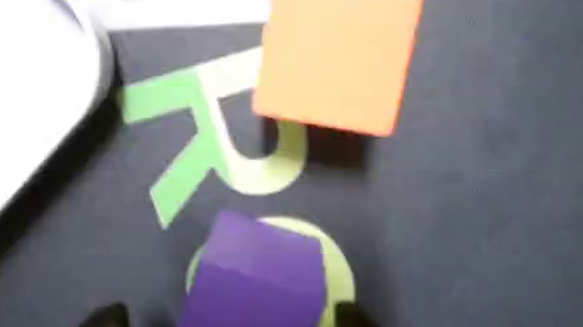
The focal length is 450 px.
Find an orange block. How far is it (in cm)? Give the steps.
Pixel: (339, 33)
Edges: (263, 37), (409, 62)
Size in pixels = √((409 − 263)² + (62 − 37)²) = 148 px
Actual size ≈ 2.5 cm
Depth = focal length × actual size / size in pixels = 450 × 2.5 / 148 = 7.6 cm
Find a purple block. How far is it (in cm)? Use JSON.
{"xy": [258, 292], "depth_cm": 8.9}
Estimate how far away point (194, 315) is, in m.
0.090
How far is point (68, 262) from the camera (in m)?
0.118
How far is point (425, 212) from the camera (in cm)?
11.1
